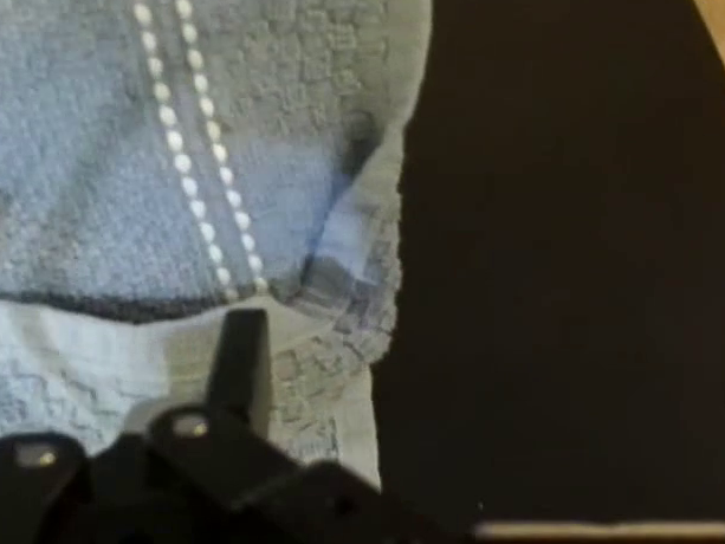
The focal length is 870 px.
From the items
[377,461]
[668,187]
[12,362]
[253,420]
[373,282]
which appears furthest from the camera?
[668,187]

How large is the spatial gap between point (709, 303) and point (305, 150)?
0.519ft

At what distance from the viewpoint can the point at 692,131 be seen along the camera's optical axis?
0.883ft

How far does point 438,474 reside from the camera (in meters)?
0.256

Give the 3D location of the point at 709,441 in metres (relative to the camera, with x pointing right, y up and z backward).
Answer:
(0.122, -0.060, -0.307)

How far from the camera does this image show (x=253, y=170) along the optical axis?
203 mm

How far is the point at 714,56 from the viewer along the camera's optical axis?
0.266m

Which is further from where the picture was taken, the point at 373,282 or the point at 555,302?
the point at 555,302

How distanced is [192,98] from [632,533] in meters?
0.136

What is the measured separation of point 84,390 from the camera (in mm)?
181

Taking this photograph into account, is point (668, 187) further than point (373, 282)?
Yes

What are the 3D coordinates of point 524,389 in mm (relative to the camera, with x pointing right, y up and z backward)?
(49, -36, -263)

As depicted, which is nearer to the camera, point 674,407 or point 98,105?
point 98,105

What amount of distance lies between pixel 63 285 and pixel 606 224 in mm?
158

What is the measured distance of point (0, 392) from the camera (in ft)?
0.596

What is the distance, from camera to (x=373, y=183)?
0.697 feet

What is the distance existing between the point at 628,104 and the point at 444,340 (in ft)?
0.289

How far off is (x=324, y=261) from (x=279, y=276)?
1.2 centimetres

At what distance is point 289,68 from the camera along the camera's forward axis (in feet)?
0.657

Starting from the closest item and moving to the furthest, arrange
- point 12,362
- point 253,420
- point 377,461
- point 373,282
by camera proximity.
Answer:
point 253,420 → point 12,362 → point 373,282 → point 377,461

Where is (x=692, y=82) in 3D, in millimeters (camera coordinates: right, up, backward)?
(100, 58, -264)

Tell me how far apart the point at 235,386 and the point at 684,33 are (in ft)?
0.635

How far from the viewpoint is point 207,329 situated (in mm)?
175
